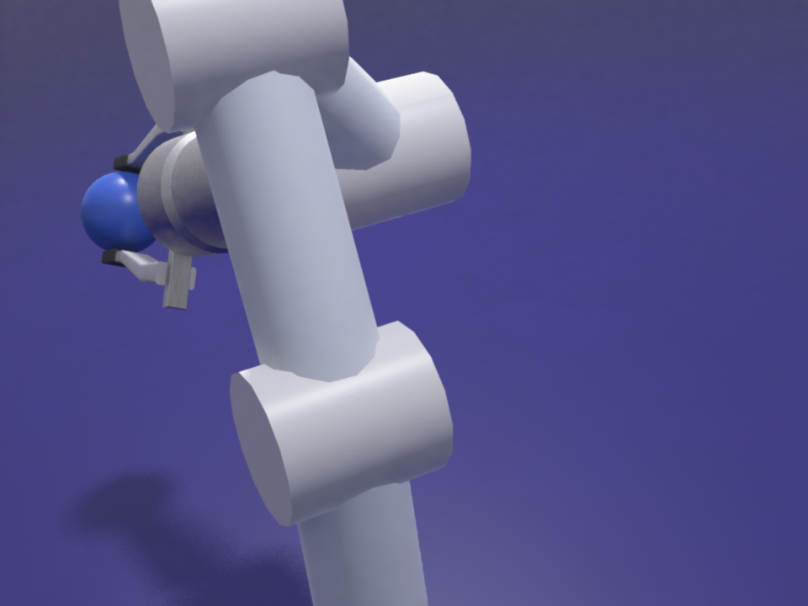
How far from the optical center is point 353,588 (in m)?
0.423

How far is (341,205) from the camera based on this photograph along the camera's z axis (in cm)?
40.6

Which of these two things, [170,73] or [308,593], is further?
[308,593]

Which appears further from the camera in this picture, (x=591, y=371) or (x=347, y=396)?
(x=591, y=371)

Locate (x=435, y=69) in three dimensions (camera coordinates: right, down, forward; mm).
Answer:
(51, -377, 1816)

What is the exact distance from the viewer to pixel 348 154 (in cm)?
44.9

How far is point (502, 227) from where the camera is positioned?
1069 millimetres

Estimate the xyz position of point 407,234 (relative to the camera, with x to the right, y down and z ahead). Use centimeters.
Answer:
(0.4, -6.6, 108.7)

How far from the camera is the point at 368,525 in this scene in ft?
1.357

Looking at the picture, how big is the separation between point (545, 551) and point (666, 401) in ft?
0.572

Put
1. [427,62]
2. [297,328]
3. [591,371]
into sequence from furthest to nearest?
[427,62] > [591,371] > [297,328]

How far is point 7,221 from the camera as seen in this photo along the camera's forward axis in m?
1.316

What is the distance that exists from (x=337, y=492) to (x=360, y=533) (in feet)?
0.084

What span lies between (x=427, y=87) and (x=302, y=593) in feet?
0.891

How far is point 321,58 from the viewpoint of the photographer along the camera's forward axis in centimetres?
39.2

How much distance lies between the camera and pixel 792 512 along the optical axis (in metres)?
0.594

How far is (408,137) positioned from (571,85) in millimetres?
1163

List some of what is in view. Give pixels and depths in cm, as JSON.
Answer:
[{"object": "ball", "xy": [115, 214], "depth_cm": 68.2}]
